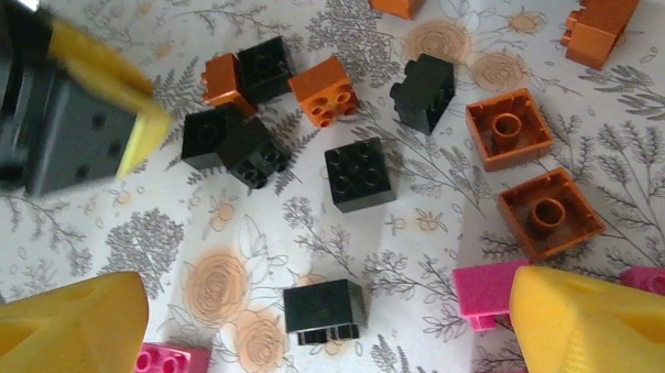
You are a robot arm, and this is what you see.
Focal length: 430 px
Looking through the wrist camera, on which side of the gripper would you not find the brown-orange lego seen at x=596, y=28: left or right?
Answer: left
As the camera sees it, on which side, left or right, is the brown-orange lego seen at x=596, y=28 free to be touched without a sideways swipe also catching the studs-up black lego seen at x=424, y=95?
Answer: right
Would a rule saying the gripper must be to the left of the studs-up black lego seen at x=424, y=95, in the camera's view, be satisfied?
Answer: yes
Hooking the pink lego seen at x=482, y=286 and towing it rightward across the picture would take it which way, away from the centre or toward the centre?
Answer: away from the centre
